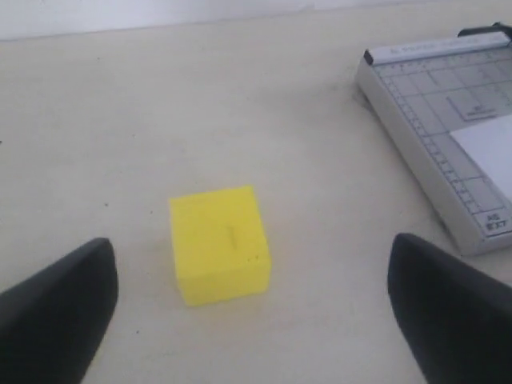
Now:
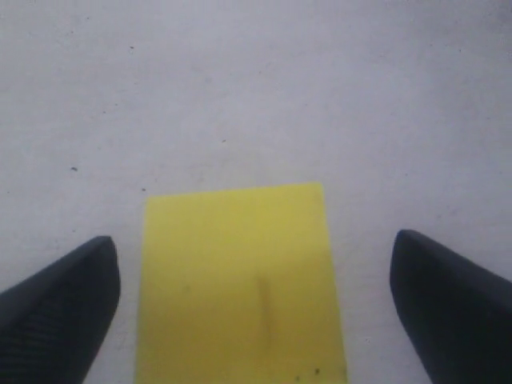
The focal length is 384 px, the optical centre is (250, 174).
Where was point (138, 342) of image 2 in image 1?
[171, 261]
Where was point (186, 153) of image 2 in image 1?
[170, 191]
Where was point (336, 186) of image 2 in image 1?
[259, 202]
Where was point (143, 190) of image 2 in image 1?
[147, 214]
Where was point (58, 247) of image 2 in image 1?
hidden
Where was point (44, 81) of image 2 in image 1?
[74, 157]
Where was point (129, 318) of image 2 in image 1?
[148, 283]
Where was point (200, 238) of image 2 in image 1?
[193, 217]
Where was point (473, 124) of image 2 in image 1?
[328, 164]
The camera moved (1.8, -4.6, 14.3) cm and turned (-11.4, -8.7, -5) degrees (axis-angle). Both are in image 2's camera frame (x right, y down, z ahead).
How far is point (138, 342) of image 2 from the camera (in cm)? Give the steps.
Match in image 1: (171, 261)
Lens distortion: small
Without the rotation = (171, 261) rotated by (11.4, 8.7, 5) degrees = (228, 178)
Shift in y = 178 - 342 = -164 px
Pixels from centre = 178 - 174 = 4 px
Depth = (focal length * move down - pixels from centre * move ahead) / shift = (384 * (-4.6) - 4 * 14.3) / (-164) = (-1766.4 - 57.2) / (-164) = -1823.6 / (-164) = 11.1 cm
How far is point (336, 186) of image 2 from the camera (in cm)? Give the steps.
Match in image 1: (259, 202)
Lens distortion: small
Without the rotation = (259, 202) rotated by (11.4, 8.7, 5) degrees = (319, 128)
Shift in y = 128 - 186 = -58 px
Pixels from centre = 128 - 174 = -46 px
Depth = (focal length * move down - pixels from centre * move ahead) / shift = (384 * (-4.6) - (-46) * 14.3) / (-58) = (-1766.4 - (-657.8)) / (-58) = -1108.6 / (-58) = 19.1 cm
